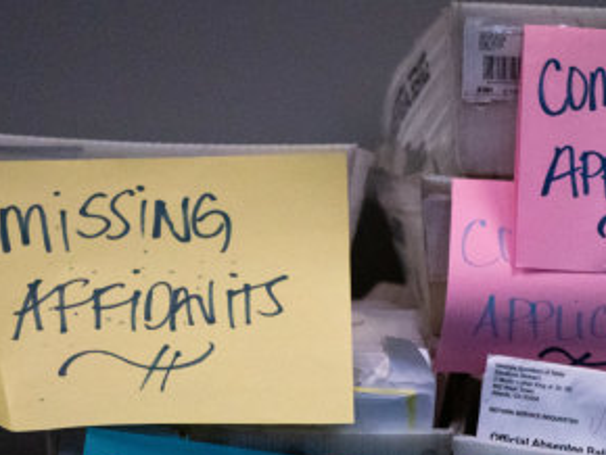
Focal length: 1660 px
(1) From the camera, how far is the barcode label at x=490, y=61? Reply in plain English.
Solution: 1172 millimetres or so.
